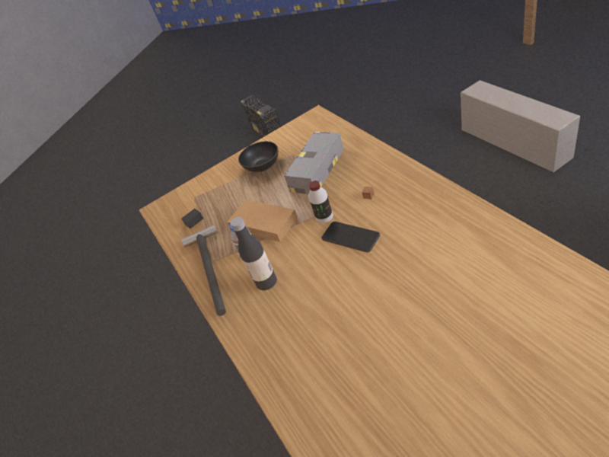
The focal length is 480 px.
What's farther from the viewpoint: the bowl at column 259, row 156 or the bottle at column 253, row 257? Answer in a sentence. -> Between the bottle at column 253, row 257 and the bowl at column 259, row 156, the one that lies farther from the camera is the bowl.
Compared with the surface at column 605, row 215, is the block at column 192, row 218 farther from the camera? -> Nope
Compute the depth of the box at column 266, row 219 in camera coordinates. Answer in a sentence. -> The box at column 266, row 219 has a depth from the camera of 1.42 m.
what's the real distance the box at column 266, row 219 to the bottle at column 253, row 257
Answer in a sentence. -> The distance of the box at column 266, row 219 from the bottle at column 253, row 257 is about 0.25 m.
